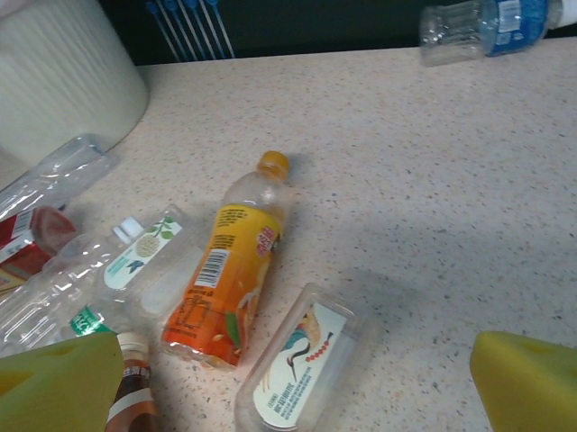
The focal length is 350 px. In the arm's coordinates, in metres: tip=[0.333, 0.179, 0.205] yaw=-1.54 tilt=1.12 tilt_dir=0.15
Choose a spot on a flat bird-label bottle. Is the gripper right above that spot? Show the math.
Flat bird-label bottle: pixel (297, 364)
Where the gripper would land: (360, 430)
Gap right in the image ≈ -0.029 m
Gap up in the image ≈ 0.032 m
Image right, in the arm's axes = (cos(yaw), sin(yaw)) = (cos(-1.54), sin(-1.54)) = (0.031, -1.000)
Image up, in the arm's axes = (-sin(yaw), cos(yaw)) = (1.000, 0.031)
Move = gap right × image right + gap up × image up = -0.029 × (0.031, -1.000) + 0.032 × (1.000, 0.031) = (0.031, 0.030) m
Target = tip + move = (0.333, 0.179) + (0.031, 0.030) = (0.364, 0.209) m
Distance to move = √(0.031² + 0.030²) = 0.043 m
Lined up (within 0.02 m)? 0.043 ≥ 0.02, so no
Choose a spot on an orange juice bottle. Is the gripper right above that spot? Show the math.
Orange juice bottle: pixel (230, 271)
Where the gripper would land: (360, 430)
Gap right in the image ≈ -0.081 m
Gap up in the image ≈ 0.104 m
Image right, in the arm's axes = (cos(yaw), sin(yaw)) = (cos(-1.54), sin(-1.54)) = (0.031, -1.000)
Image up, in the arm's axes = (-sin(yaw), cos(yaw)) = (1.000, 0.031)
Move = gap right × image right + gap up × image up = -0.081 × (0.031, -1.000) + 0.104 × (1.000, 0.031) = (0.101, 0.084) m
Target = tip + move = (0.333, 0.179) + (0.101, 0.084) = (0.434, 0.263) m
Distance to move = √(0.101² + 0.084²) = 0.131 m
Lined up (within 0.02 m)? 0.131 ≥ 0.02, so no
